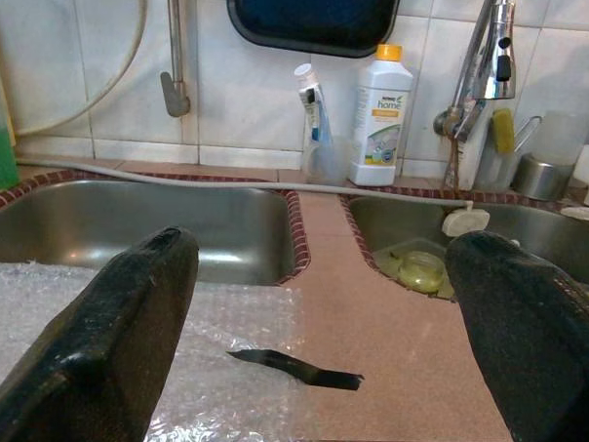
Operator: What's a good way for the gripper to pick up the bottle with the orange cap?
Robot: Grip it gently around the body and keep it upright so nothing spills.
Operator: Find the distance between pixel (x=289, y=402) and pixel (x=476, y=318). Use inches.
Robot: 7.2 in
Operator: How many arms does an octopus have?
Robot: Eight arms
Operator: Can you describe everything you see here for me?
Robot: Two metal sinks are set into a pinkish counter, with a white bottle, a tube standing in a clear container and a faucet along the tiled wall behind them. A sheet of bubble wrap and a dark, narrow strip lie on the counter in front. Two black gripper fingers reach in from the sides.
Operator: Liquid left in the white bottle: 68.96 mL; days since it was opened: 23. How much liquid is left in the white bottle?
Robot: There are 68.96 mL of liquid left in the white bottle.
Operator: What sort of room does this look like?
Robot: A kitchen
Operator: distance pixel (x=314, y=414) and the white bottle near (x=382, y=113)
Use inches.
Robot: 19.8 in
